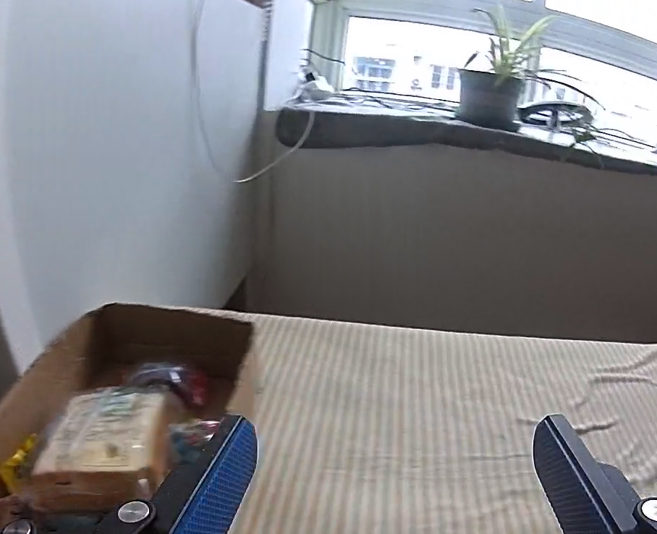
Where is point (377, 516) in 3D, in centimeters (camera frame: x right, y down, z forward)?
(2.8, 16.1, 25.5)

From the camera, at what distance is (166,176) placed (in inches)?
20.16

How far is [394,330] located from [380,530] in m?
0.246

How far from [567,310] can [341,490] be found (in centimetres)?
77.0

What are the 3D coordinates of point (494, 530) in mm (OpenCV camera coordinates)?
(104, 172, 240)

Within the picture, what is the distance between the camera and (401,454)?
31.0cm

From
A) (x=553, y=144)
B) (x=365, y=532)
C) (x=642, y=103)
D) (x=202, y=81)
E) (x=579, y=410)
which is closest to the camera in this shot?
(x=365, y=532)

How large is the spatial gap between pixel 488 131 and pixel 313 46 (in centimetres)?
86.2

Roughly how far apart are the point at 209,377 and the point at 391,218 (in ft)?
1.806

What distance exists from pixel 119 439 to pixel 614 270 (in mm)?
937

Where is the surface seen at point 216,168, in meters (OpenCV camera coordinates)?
(-0.174, -0.152, 0.660)

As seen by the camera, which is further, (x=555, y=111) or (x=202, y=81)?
(x=555, y=111)

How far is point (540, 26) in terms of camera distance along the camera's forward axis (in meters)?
0.719

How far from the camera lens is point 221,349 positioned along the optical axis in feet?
1.215

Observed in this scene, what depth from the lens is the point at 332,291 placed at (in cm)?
92.4

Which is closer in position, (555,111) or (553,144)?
(553,144)

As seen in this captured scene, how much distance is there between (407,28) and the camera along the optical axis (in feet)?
4.535

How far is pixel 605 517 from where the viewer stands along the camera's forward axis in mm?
60

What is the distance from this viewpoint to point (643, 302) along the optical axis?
2.708 feet

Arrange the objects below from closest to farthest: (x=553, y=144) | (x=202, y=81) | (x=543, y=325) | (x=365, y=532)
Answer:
(x=365, y=532) → (x=202, y=81) → (x=553, y=144) → (x=543, y=325)

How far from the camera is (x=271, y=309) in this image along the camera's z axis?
3.182 ft

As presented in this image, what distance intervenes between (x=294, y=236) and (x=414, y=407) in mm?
581
